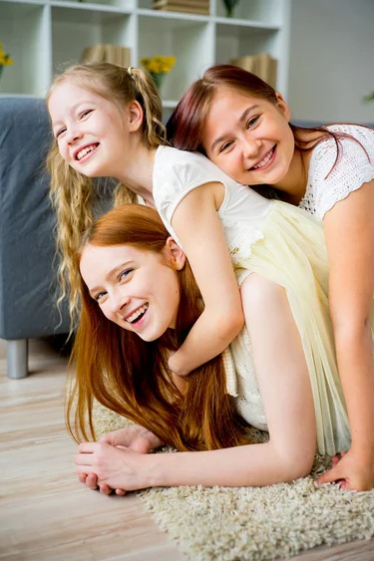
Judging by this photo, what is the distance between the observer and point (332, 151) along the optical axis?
4.36 feet

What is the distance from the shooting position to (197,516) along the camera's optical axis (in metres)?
1.08

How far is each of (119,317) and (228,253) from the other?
0.24 metres

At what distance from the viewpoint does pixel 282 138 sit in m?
1.34

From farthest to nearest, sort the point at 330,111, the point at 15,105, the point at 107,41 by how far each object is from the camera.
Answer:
the point at 330,111 → the point at 107,41 → the point at 15,105

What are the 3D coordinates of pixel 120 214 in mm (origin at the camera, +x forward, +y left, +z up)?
(1343, 132, 130)

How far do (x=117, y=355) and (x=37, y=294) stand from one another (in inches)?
18.3

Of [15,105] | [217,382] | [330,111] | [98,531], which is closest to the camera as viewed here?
[98,531]

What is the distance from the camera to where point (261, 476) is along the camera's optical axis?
3.87 feet

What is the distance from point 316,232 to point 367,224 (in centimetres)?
13

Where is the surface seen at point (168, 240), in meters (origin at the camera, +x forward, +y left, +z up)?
(1.34, 0.04, 0.08)

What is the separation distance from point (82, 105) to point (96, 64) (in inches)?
5.6

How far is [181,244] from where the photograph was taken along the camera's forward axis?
1291 millimetres

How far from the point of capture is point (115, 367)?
1392 millimetres

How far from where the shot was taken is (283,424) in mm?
1176

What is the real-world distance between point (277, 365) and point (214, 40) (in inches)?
117

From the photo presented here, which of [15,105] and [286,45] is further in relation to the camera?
[286,45]

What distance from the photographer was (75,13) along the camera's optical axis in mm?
3529

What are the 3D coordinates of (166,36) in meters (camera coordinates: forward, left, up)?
(3.93, 0.12, 1.41)

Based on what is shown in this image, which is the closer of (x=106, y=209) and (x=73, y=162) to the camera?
(x=73, y=162)

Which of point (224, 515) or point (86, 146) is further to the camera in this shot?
point (86, 146)

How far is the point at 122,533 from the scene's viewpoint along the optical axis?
1.07 metres

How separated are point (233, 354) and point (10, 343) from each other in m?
0.79
